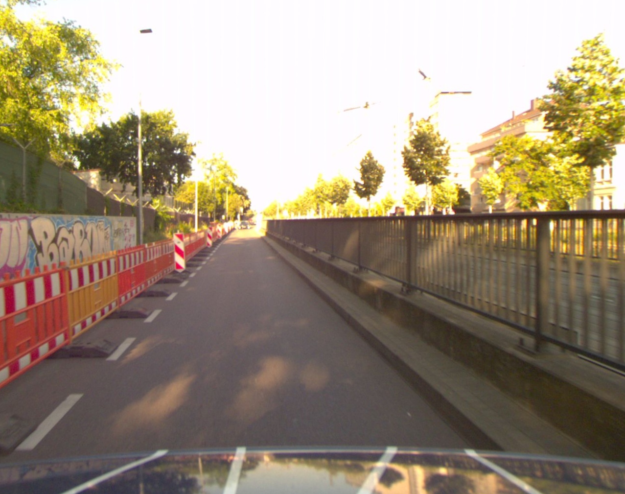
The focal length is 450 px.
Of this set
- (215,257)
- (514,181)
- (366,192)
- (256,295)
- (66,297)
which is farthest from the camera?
(514,181)

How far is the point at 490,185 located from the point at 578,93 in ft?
106

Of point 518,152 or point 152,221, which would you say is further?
point 518,152

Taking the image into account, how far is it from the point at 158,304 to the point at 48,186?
7538mm

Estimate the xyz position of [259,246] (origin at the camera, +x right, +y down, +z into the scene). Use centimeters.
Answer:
(-340, -7, 2642)

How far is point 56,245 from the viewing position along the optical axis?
1037 cm

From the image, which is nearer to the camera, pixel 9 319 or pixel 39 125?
pixel 9 319

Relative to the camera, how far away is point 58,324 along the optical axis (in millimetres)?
4831

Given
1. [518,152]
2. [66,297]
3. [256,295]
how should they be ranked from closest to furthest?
[66,297]
[256,295]
[518,152]

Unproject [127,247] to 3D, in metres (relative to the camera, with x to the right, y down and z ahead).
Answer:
(-7.61, 0.00, 17.13)

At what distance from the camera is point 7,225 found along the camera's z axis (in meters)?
8.08

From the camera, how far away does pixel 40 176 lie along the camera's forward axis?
1245cm

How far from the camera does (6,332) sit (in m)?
3.71

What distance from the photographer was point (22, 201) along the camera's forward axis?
457 inches

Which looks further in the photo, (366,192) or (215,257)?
(366,192)

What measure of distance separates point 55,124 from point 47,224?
26.1 metres

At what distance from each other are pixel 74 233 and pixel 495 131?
8426 centimetres

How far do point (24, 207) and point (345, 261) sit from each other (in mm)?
9481

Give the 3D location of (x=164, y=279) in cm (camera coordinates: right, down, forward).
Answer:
(-410, 89, 1163)

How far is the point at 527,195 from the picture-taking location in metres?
63.1

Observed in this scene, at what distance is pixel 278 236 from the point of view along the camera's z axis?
27243 mm

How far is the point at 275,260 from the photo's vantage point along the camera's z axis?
57.8ft

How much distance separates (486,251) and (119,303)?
580 centimetres
